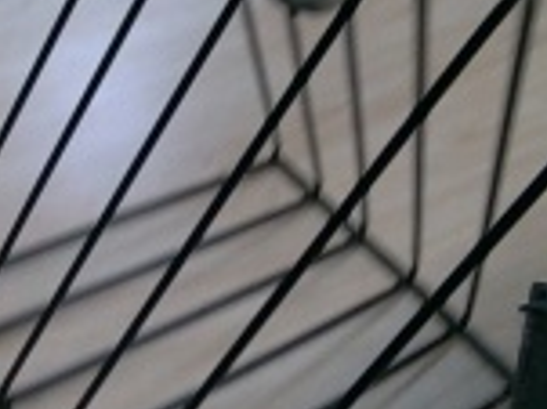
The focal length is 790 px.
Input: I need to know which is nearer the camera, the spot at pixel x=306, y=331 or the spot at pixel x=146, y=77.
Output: The spot at pixel x=306, y=331
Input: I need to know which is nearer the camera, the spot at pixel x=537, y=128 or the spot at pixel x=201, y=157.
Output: The spot at pixel x=201, y=157
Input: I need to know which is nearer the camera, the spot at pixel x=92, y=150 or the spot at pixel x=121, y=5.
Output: The spot at pixel x=92, y=150
